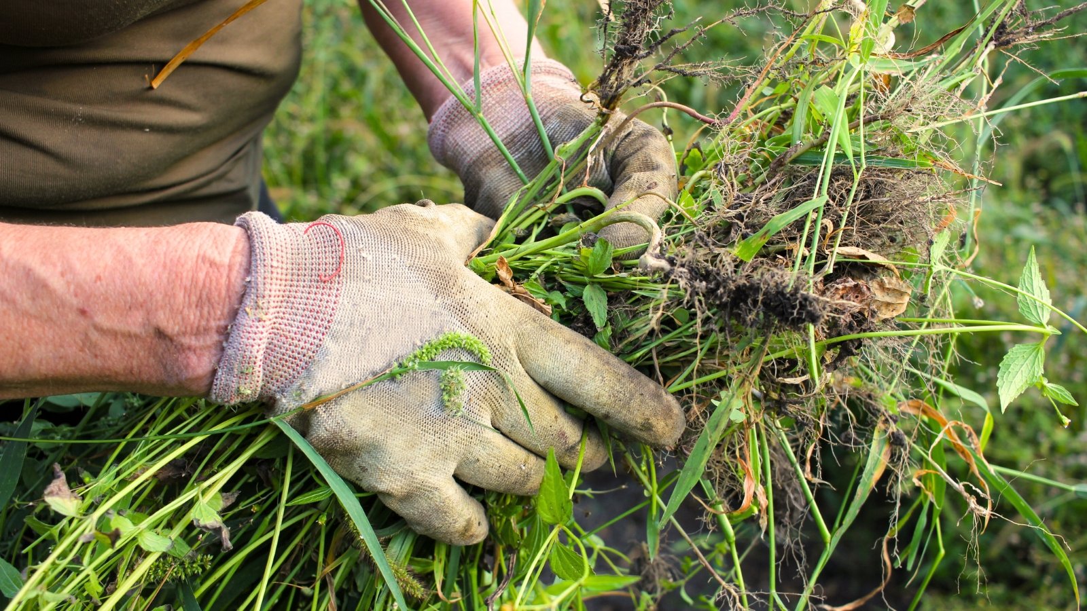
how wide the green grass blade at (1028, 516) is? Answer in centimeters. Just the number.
0.6
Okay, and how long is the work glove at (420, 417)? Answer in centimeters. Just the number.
21.5
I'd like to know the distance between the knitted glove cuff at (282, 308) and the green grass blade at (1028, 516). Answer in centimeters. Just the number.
37.9
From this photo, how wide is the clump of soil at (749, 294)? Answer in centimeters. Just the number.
2.7
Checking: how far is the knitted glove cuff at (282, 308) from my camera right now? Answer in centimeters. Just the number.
46.3
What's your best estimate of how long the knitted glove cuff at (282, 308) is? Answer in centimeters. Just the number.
8.9
